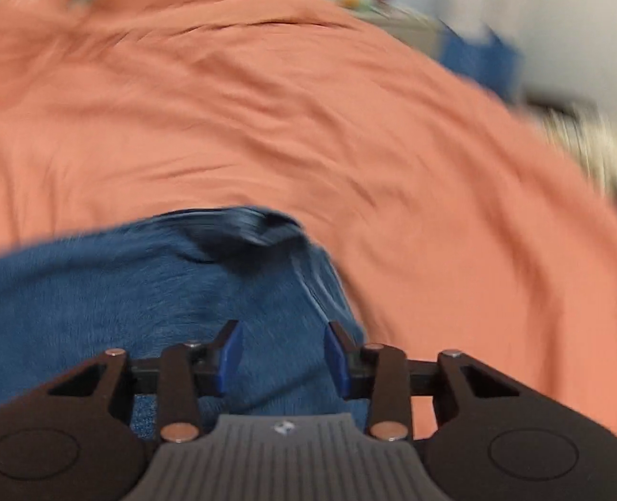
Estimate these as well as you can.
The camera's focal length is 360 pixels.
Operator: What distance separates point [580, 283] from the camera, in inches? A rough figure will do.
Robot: 10 inches
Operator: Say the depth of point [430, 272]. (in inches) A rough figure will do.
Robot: 11 inches
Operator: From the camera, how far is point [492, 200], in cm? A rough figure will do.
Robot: 31 centimeters
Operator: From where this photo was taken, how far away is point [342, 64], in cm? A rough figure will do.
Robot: 50 centimeters
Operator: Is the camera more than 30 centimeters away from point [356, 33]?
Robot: Yes
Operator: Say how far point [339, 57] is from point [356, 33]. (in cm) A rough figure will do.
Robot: 22 centimeters
